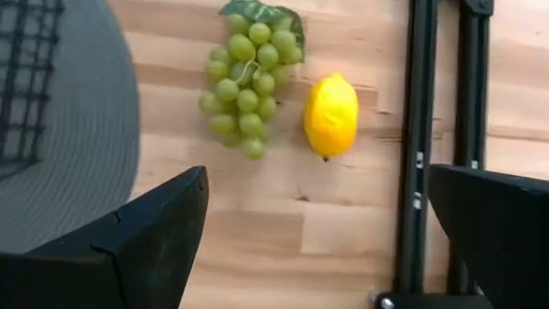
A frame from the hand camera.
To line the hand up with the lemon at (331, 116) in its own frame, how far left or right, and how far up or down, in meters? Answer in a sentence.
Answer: Move the gripper 0.024 m to the right and 0.040 m down.
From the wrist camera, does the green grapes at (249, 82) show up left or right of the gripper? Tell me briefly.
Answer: Left for the green grapes at (249, 82).
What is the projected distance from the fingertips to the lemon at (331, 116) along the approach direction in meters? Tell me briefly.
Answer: The lemon at (331, 116) is 0.168 m ahead.
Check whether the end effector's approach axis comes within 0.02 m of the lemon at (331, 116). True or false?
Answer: false
